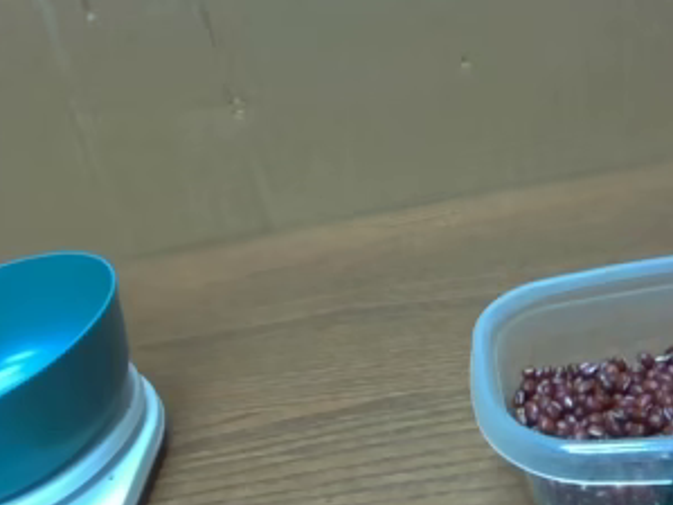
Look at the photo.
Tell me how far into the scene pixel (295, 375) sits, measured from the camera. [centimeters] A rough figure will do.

The z-distance from the camera to pixel (295, 375) is 45 centimeters.

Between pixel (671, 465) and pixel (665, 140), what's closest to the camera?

Comparing pixel (671, 465) with pixel (665, 140), the nearer to the camera is pixel (671, 465).

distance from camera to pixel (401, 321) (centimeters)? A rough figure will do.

Looking through the camera, pixel (401, 321) is about 48 centimeters away.

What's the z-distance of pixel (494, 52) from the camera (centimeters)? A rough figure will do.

Measured from the camera, pixel (494, 52) is 56 centimeters away.

